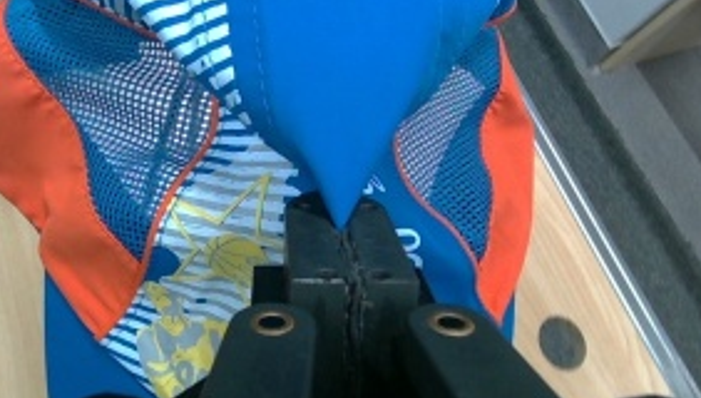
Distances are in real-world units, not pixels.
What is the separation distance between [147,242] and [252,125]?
45mm

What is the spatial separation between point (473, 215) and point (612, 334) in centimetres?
47.1

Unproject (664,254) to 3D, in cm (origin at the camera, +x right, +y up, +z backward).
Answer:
(77.4, -14.0, -144.0)

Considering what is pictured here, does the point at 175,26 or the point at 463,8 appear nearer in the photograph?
the point at 175,26

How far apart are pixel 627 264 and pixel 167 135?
1.47 m

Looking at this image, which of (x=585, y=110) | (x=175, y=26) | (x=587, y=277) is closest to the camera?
(x=175, y=26)

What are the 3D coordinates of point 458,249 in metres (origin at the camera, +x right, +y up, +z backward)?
(0.027, -0.013, -0.143)

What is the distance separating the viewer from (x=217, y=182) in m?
0.12

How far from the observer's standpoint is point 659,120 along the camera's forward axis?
5.221 feet

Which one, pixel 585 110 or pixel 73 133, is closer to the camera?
pixel 73 133

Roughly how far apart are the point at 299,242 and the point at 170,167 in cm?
4.8

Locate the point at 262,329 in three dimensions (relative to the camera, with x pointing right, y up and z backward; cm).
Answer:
(-1.2, -1.8, -7.2)

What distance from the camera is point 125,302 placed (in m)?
0.14

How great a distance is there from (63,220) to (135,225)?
0.077ft

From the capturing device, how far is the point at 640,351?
21.58 inches

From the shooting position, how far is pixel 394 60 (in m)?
0.12

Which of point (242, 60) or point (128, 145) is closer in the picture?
point (242, 60)

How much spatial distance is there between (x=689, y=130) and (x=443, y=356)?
5.950 ft

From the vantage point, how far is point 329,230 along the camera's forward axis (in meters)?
0.10

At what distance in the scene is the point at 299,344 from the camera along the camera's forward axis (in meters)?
0.07

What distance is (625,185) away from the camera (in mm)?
1490

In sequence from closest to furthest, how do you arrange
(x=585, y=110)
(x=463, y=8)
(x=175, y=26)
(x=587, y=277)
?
(x=175, y=26) → (x=463, y=8) → (x=587, y=277) → (x=585, y=110)

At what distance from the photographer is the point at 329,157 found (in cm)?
10.9
